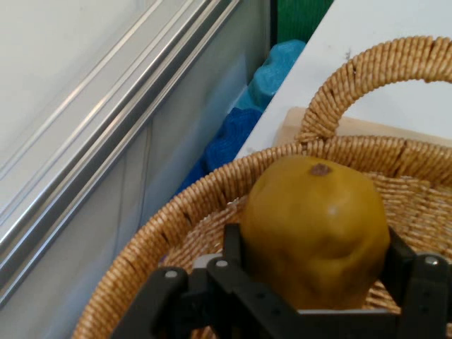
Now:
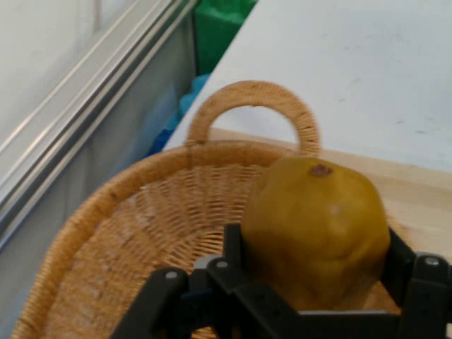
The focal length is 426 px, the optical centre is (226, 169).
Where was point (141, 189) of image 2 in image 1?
[227, 206]
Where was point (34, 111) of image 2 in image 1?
[84, 84]
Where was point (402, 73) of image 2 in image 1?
out of view
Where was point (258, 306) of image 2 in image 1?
on the gripper
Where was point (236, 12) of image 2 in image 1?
out of view
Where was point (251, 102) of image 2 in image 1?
[426, 74]
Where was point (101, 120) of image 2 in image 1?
[164, 96]
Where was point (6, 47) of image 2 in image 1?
out of view
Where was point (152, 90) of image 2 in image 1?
[221, 61]
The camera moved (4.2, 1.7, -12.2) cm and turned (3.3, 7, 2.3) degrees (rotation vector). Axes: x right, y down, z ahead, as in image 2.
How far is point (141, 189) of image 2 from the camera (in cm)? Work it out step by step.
Same point in image 1: (227, 206)
Lens distortion: small
Without the rotation = (227, 206) rotated by (-3.3, -7, -2.3) degrees = (177, 232)
Disparity in y = 232 - 189 = 43 px
Pixels from centre = 232 - 169 = 63 px
Depth = (focal length × move down - pixels from centre × move ahead) / disparity = (426 × 1.7 - 63 × (-12.2)) / 43 = (724.2 - (-768.6)) / 43 = 1492.8 / 43 = 34.7 cm
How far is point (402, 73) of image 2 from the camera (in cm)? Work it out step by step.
Same point in image 1: out of view, so can't triangulate
Depth by eye ≈ 53.0 cm
